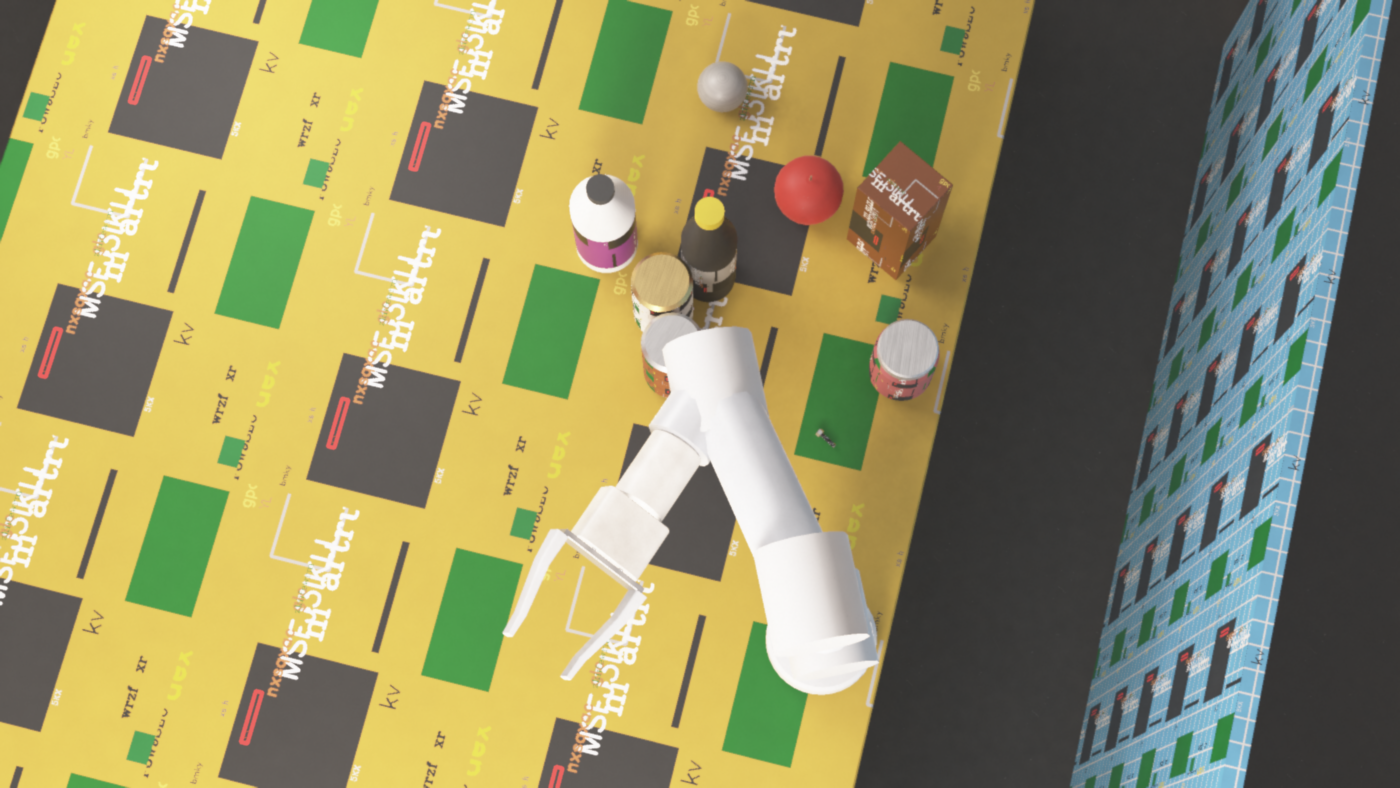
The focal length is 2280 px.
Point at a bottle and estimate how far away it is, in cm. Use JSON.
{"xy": [604, 223], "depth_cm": 240.7}
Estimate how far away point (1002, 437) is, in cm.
316.5
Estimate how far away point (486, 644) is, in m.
2.449
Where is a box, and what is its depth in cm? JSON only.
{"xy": [898, 210], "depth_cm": 238.0}
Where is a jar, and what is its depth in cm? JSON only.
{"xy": [904, 360], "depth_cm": 242.2}
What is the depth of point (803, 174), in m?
2.503
